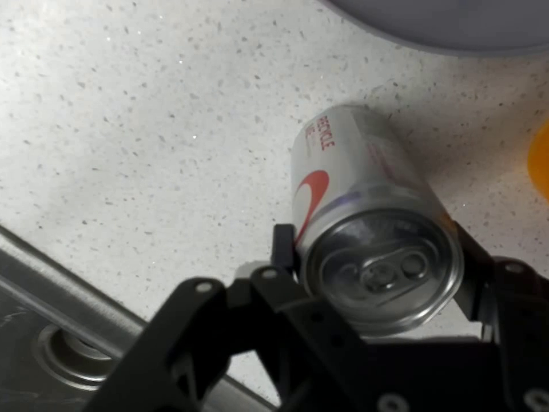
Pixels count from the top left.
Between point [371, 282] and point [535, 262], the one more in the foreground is point [371, 282].
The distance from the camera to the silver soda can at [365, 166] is 15.1 centimetres.
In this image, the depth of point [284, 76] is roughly 20.9 centimetres.
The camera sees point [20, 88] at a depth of 21.6 centimetres.
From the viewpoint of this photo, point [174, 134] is 22.5 centimetres away.
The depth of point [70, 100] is 21.8 centimetres.
